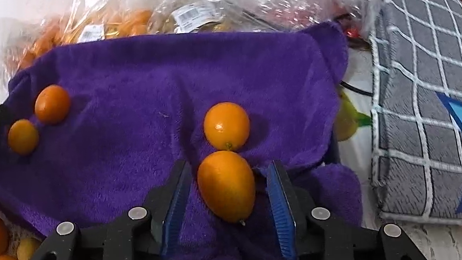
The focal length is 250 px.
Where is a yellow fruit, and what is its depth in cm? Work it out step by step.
Location: (225, 177)
Opposite edges: (200, 194), (254, 179)
Apparent span = √((254 − 200)² + (194 − 179)²) = 56 px
Actual span ≈ 3.1 cm
Depth = focal length × actual span ÷ apparent span = 250 × 3.1 ÷ 56 = 13.8 cm
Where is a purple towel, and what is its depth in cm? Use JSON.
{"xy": [143, 94], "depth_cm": 22.7}
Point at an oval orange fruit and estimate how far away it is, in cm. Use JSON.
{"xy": [52, 105], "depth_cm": 19.6}
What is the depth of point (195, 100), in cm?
21.1
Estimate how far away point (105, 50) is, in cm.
25.8
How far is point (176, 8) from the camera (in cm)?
28.5
